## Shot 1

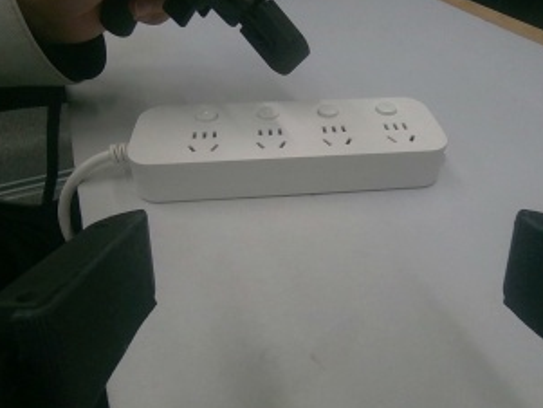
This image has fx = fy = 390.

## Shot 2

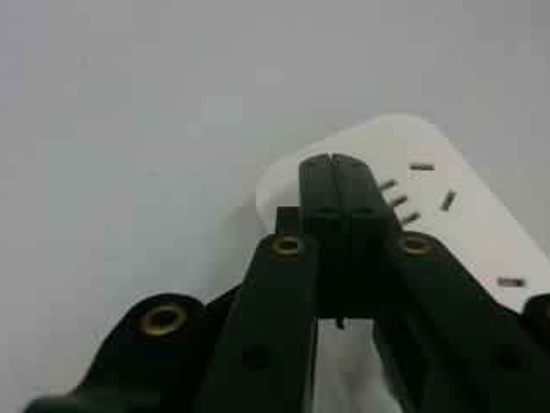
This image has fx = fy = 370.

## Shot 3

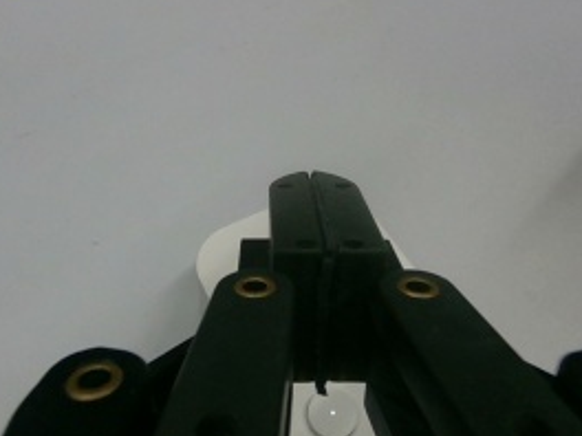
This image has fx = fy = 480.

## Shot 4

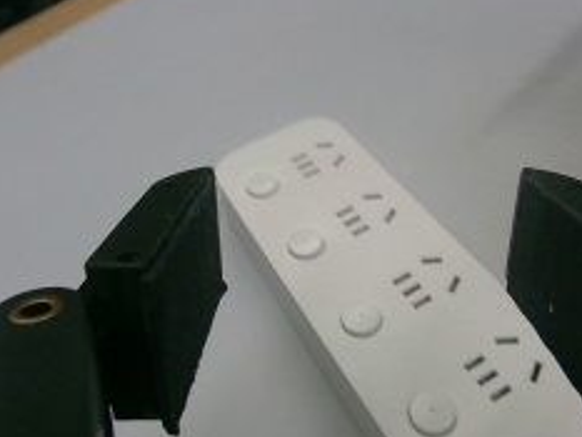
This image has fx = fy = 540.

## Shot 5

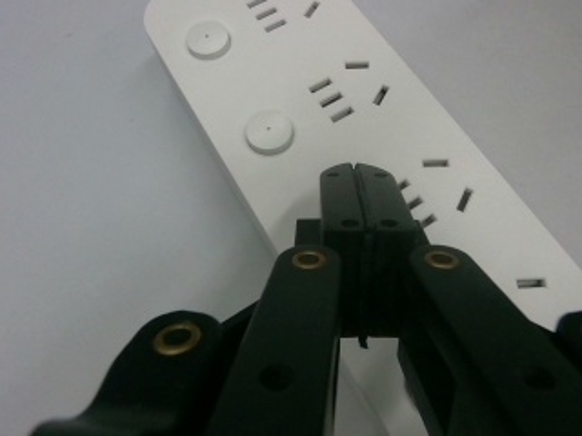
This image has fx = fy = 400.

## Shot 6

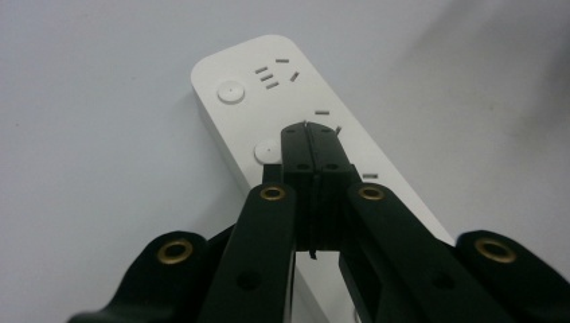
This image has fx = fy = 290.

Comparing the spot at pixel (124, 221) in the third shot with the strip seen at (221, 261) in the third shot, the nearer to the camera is the strip seen at (221, 261) in the third shot.
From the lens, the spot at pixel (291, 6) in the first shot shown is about 52 cm away.
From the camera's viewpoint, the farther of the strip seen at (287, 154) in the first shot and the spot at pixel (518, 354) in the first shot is the strip seen at (287, 154) in the first shot.
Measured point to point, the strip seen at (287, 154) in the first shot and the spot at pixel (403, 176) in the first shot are 8 cm apart.
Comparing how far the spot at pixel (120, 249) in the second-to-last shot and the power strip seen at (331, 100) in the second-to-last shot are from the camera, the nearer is the power strip seen at (331, 100) in the second-to-last shot.
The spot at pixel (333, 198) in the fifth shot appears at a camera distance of 9 cm.
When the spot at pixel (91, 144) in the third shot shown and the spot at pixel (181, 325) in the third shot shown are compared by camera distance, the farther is the spot at pixel (91, 144) in the third shot shown.
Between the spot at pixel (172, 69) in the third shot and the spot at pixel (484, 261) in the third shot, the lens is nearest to the spot at pixel (484, 261) in the third shot.
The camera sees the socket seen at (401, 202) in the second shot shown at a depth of 11 cm.
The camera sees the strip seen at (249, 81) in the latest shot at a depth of 16 cm.
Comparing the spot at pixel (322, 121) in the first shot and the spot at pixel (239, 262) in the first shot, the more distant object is the spot at pixel (322, 121) in the first shot.
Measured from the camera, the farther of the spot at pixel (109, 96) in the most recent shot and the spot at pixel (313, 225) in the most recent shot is the spot at pixel (109, 96) in the most recent shot.
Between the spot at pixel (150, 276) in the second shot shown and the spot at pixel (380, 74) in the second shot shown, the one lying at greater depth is the spot at pixel (380, 74) in the second shot shown.
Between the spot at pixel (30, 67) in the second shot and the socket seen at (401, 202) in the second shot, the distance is 20 cm.
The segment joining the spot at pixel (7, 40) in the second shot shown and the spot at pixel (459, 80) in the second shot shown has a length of 24 cm.
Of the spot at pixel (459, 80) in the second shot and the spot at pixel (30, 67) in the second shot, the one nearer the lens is the spot at pixel (459, 80) in the second shot.
